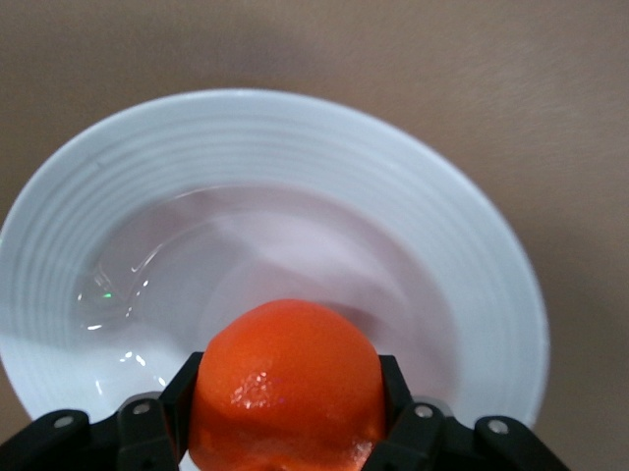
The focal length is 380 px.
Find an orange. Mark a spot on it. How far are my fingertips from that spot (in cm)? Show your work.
Where the fingertips would meet: pixel (293, 383), depth ~ 16.4 cm
Orange: pixel (287, 386), depth ~ 11.2 cm
Ahead = object depth - fingertip depth = 11.2 - 16.4 = -5.2 cm
Right of the fingertips ~ 0.1 cm
Down from the fingertips ~ -1.9 cm
Straight-line distance = sqrt(ahead**2 + right**2 + down**2) = sqrt((-5.2)**2 + 0.1**2 + (-1.9)**2) = 5.5 cm
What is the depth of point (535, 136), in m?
0.137
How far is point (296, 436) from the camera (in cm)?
10.8
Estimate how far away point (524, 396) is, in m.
0.154
